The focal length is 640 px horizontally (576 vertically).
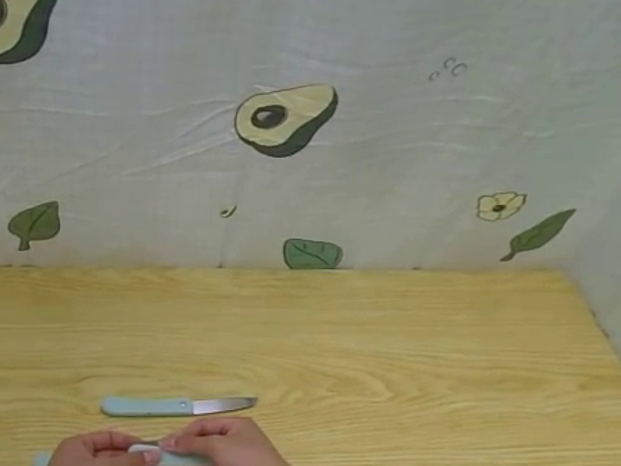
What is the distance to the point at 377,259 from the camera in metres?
0.86

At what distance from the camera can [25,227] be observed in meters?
0.71

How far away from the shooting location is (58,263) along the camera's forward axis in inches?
30.55

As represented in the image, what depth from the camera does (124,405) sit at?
0.63 m

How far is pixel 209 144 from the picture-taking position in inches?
26.08

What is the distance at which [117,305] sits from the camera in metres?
0.75

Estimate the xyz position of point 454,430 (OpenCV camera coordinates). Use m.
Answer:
(0.155, 0.239, 0.709)

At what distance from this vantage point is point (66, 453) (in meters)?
0.51

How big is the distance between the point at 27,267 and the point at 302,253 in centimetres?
35.0

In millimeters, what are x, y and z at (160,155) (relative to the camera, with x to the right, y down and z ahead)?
(-154, -90, 657)

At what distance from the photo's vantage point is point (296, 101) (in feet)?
2.06

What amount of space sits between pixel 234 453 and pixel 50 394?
0.24 metres

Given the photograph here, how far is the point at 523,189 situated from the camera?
0.79 m

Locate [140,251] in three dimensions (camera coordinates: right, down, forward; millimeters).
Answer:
(-211, 24, 781)
